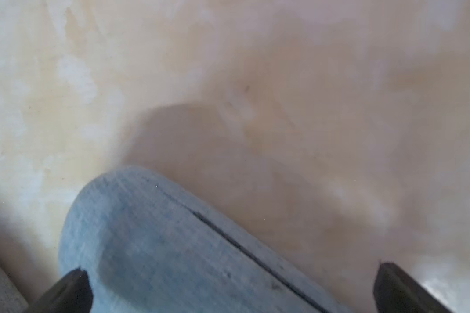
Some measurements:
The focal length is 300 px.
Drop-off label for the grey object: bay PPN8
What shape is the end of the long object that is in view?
Rounded
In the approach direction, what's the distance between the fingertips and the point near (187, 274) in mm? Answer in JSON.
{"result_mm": 5}
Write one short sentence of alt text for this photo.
A long grey object with a rounded end lies on a pale, mottled surface between dark gripper tips.
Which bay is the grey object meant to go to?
The grey object is meant to go to bay PPN8.
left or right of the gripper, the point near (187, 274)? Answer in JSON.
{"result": "left"}
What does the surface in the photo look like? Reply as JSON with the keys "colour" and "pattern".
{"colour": "beige", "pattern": "mottled"}
